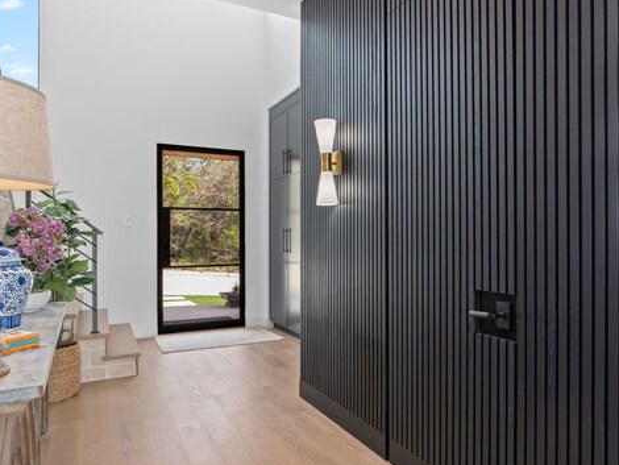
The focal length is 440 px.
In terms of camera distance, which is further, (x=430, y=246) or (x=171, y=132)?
(x=171, y=132)

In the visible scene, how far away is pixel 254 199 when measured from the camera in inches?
231

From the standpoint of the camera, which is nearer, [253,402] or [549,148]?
[549,148]

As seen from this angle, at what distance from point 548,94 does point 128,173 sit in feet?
15.3

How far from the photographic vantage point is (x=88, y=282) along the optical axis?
3.34m

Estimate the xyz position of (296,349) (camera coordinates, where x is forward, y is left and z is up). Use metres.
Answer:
(4.63, 0.13, -1.25)

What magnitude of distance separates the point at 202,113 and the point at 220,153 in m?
0.53

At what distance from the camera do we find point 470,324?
1807 mm

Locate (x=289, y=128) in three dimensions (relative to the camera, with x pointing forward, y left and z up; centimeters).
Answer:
(526, 24, 122)

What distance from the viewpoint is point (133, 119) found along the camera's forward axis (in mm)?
5211

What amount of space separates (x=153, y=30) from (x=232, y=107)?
1.25 m

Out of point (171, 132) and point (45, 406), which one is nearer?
point (45, 406)

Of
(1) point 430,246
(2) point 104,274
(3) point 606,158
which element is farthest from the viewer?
(2) point 104,274

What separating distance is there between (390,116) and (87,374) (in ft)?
10.2

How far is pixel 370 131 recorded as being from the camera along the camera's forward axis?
2.52m

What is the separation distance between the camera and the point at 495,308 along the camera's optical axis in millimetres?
1701

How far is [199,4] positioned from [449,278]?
5.18 meters

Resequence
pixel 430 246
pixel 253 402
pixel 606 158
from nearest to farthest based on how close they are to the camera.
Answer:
pixel 606 158, pixel 430 246, pixel 253 402

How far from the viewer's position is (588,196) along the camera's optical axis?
137cm

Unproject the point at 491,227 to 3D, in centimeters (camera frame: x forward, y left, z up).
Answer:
(172, -71, 2)

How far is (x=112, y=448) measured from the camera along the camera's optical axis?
2404 mm

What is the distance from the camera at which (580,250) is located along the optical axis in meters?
1.38

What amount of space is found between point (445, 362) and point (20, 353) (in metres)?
1.64
